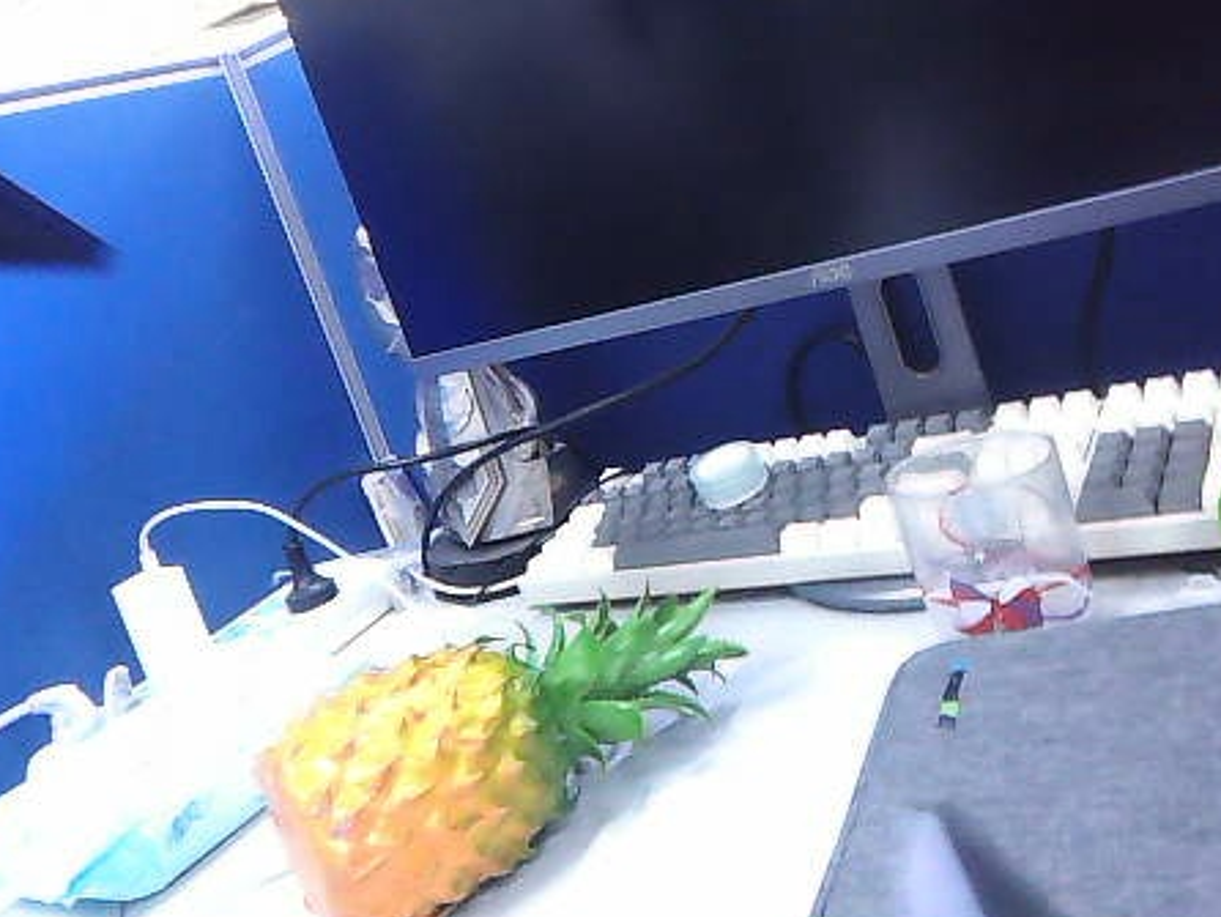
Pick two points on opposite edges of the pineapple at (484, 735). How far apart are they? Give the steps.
Physical size ~ 21.2 cm
Edges: (297, 868), (673, 603)
Apparent size = sqrt((673 - 297)**2 + (868 - 603)**2) = 460 px
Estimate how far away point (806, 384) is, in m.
0.882
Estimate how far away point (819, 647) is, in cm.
65.8
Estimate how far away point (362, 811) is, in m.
0.500
